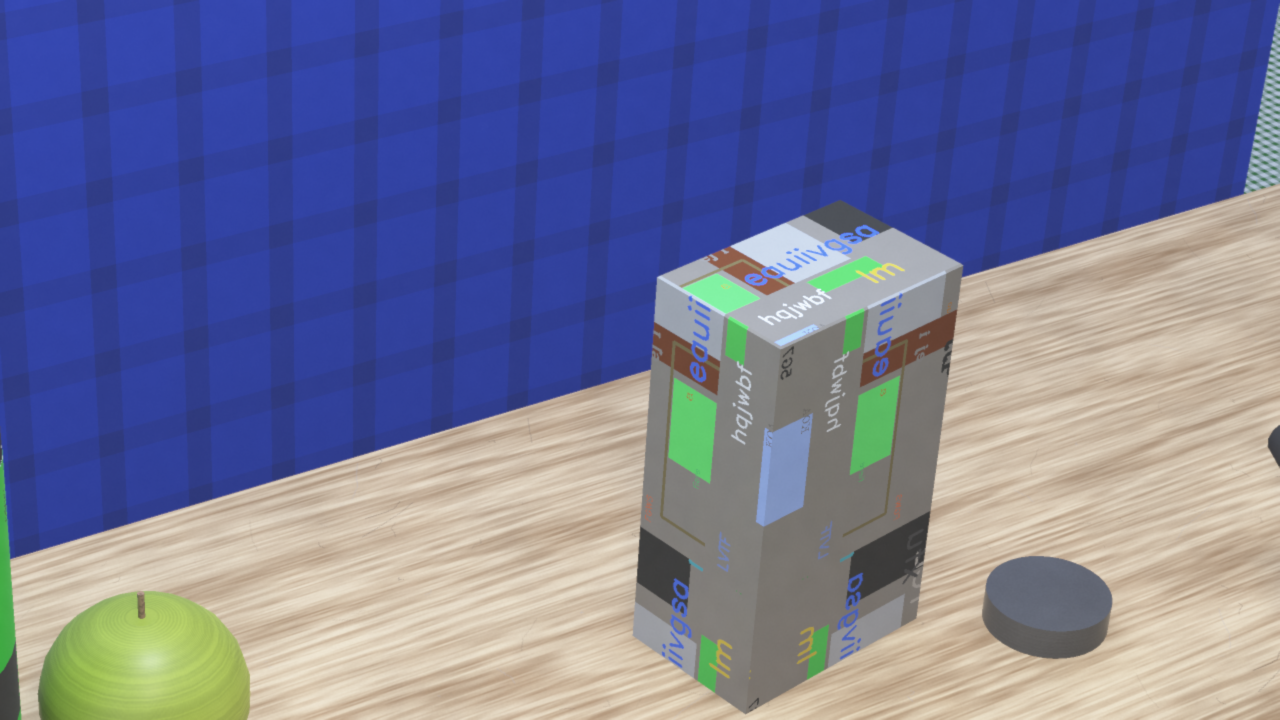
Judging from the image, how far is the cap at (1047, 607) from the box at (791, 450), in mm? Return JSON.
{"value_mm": 160}
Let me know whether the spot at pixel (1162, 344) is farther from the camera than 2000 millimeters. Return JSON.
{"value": false}
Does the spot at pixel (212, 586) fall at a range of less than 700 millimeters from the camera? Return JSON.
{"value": false}
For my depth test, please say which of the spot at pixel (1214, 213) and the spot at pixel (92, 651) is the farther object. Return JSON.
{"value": "spot at pixel (1214, 213)"}
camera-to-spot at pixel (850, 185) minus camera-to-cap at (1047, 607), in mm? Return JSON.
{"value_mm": 553}
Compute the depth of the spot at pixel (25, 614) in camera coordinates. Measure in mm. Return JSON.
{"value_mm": 1114}
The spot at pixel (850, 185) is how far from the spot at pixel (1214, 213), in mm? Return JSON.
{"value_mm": 290}
